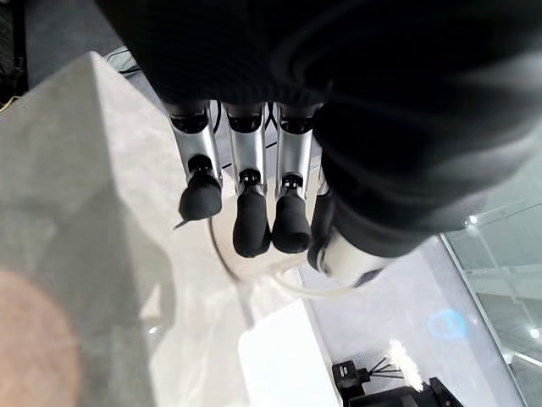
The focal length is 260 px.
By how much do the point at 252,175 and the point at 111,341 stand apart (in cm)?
10.5

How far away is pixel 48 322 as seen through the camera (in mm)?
130

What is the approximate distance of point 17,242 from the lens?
0.141 m

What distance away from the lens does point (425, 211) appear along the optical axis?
6.1cm

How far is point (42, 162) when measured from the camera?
0.148 metres

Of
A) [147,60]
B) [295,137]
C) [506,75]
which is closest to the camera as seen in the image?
[506,75]

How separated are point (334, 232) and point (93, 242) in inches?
4.81

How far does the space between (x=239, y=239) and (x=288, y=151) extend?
4.9 cm

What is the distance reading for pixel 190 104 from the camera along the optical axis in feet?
0.290

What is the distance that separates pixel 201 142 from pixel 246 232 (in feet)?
0.149

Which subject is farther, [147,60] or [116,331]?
[116,331]

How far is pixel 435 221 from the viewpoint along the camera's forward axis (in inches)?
2.50

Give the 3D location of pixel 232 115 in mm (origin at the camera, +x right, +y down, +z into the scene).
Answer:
(-20, -45, 113)

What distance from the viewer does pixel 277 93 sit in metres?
0.065

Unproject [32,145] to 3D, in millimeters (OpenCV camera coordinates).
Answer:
(-145, -44, 152)

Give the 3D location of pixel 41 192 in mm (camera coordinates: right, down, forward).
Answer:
(-132, -15, 145)

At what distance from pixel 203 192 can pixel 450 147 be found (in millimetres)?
94

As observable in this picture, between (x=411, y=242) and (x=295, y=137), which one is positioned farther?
(x=295, y=137)

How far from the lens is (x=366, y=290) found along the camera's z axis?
55.7 cm

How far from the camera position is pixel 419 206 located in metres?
0.061

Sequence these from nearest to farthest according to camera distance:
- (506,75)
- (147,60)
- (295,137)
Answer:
(506,75) → (147,60) → (295,137)

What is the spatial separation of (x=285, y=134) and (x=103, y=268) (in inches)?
4.35

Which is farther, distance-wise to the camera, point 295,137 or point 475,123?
point 295,137
